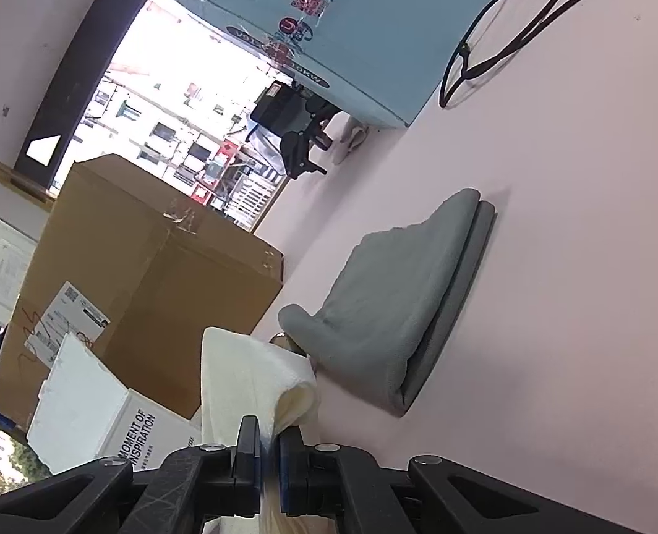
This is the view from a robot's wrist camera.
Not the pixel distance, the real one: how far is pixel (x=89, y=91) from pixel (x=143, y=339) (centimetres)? The estimated distance from pixel (x=143, y=339) to pixel (x=89, y=91) is 366.3 cm.
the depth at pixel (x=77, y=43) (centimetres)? The distance from the camera to pixel (x=77, y=43) is 315.2 cm.
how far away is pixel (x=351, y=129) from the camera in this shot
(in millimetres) Relative to the camera, pixel (x=351, y=129) sits at a depth of 653 mm.
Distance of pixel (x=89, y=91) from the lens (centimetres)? Pixel (x=89, y=91) is at a depth of 332.7 cm.
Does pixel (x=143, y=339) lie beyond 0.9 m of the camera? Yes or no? no
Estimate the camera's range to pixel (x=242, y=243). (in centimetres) Relative to the camera, pixel (x=242, y=243) sits at a depth of 57.5 cm.
